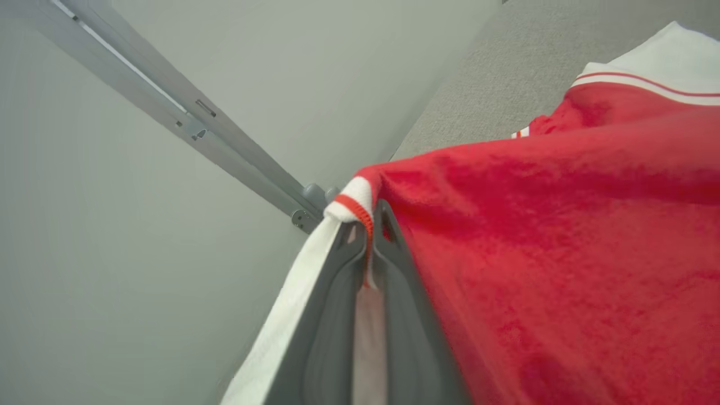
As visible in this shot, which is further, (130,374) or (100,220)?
(130,374)

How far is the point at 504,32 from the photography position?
0.415m

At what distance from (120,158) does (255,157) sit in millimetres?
192

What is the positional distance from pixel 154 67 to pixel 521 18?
1.779 feet

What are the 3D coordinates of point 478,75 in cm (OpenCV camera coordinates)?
(16.7, -16.6, 38.0)

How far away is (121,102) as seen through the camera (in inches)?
13.54

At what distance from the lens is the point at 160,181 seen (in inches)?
15.78

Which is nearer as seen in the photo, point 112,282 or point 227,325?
point 112,282

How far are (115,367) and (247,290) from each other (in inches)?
9.28

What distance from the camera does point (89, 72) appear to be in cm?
31.6

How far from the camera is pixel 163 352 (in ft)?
1.570

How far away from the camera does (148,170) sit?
1.271ft

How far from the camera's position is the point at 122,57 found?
0.334 metres

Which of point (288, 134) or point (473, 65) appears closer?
point (473, 65)

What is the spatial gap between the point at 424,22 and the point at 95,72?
640 millimetres

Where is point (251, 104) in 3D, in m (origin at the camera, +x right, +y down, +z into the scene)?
(-0.183, -0.154, 0.466)

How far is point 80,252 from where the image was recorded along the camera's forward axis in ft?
1.176

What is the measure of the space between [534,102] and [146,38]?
0.484 meters

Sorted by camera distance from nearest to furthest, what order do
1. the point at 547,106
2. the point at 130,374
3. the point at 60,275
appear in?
the point at 547,106
the point at 60,275
the point at 130,374

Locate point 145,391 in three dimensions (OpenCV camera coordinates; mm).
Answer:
(-387, 356, 474)

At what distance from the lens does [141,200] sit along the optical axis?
392mm

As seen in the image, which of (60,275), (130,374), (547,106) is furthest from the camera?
(130,374)

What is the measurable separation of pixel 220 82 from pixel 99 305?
381 millimetres
